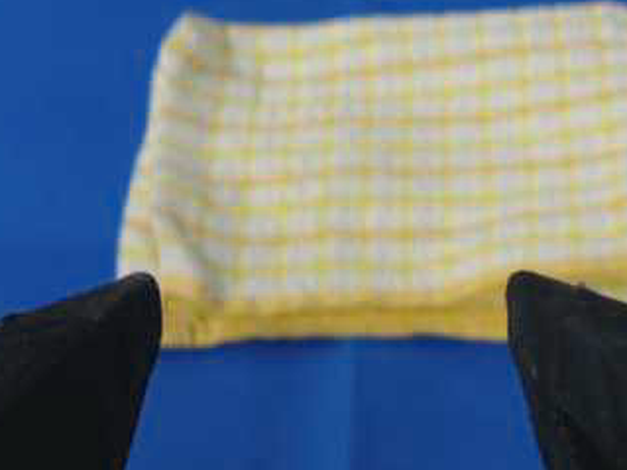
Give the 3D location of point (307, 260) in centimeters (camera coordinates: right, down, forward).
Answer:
(-0.2, 0.8, 39.5)

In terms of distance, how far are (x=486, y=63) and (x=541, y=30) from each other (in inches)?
0.94

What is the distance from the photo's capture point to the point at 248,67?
46.5 cm

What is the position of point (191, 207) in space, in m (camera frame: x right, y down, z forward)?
(-0.039, -0.009, 0.410)

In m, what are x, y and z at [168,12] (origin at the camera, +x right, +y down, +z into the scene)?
(-0.058, -0.089, 0.512)

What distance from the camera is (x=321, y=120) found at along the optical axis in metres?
0.439

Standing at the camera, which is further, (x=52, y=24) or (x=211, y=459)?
(x=52, y=24)

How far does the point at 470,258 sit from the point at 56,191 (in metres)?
0.152

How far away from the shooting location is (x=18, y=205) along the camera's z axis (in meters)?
0.445

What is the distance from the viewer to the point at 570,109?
1.381 feet

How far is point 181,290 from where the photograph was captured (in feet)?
1.248

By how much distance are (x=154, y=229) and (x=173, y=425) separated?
0.063 meters

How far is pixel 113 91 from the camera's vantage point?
0.481 metres

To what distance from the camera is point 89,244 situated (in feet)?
1.398

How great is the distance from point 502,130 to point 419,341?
0.282 feet

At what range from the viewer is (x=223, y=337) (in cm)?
38.7

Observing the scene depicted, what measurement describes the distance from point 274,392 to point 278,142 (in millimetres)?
99

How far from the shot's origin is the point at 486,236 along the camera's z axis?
1.277 feet

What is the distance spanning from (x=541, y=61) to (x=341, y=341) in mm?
127
